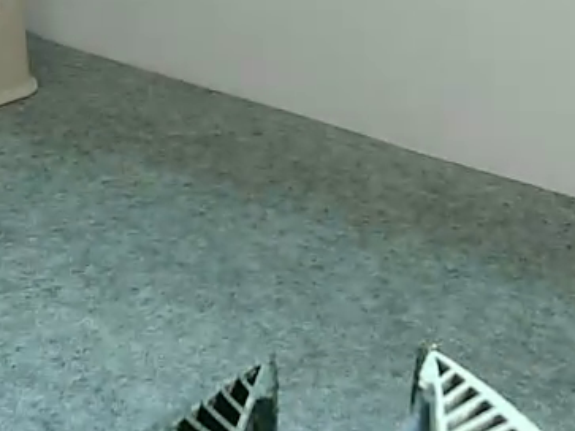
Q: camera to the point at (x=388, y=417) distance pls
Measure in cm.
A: 27.9 cm
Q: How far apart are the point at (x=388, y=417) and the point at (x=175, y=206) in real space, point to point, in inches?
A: 7.2 in
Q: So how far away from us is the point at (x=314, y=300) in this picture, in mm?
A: 342 mm
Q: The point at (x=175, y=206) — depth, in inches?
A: 16.0 in
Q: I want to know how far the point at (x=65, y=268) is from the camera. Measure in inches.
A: 13.7 in
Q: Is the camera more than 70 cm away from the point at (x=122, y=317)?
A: No
